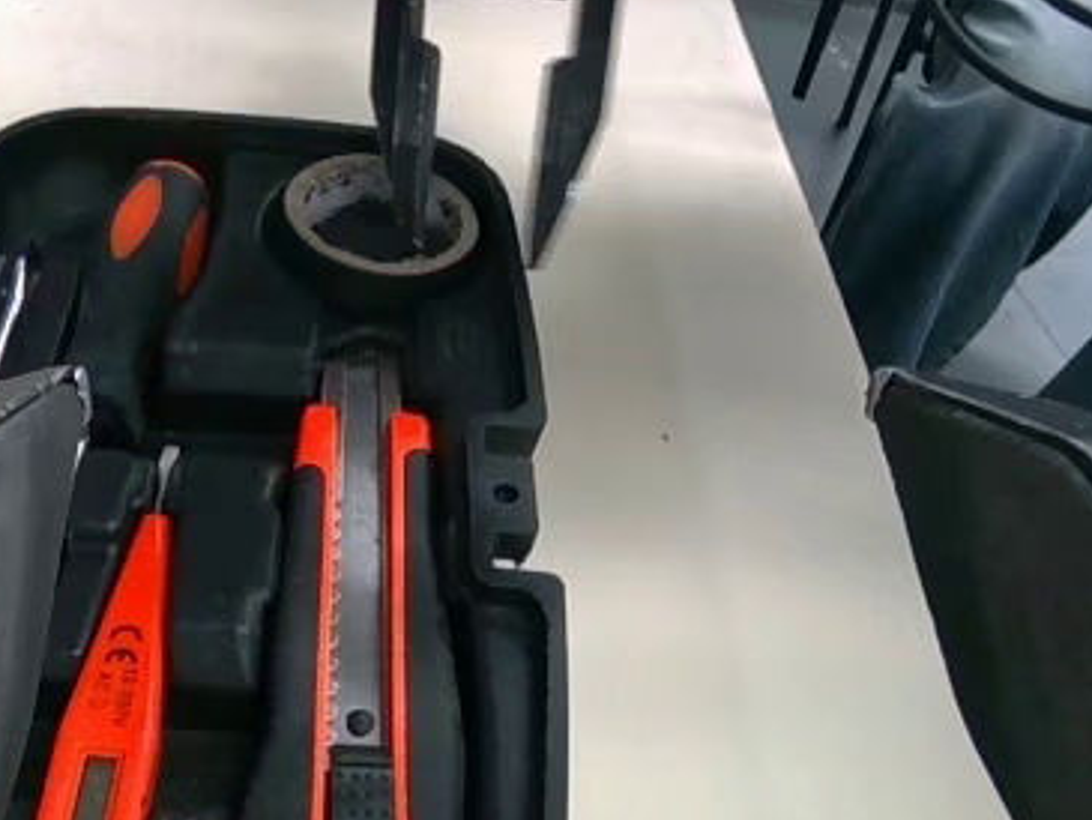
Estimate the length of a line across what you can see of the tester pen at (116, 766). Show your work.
Real size ~ 1.7 cm
Edge pixels: (55, 751), (154, 776)
Size in the image = sqrt((154 - 55)**2 + (776 - 751)**2) = 102 px
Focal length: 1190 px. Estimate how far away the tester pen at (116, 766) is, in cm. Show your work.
Depth = focal length * real size / size in the image = 1190 * 1.7 / 102 = 19.8 cm
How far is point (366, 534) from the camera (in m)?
0.234
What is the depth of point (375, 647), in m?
0.217
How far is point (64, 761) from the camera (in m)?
0.197
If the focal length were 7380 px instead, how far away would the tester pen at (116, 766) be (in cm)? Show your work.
Depth = focal length * real size / size in the image = 7380 * 1.7 / 102 = 123.0 cm
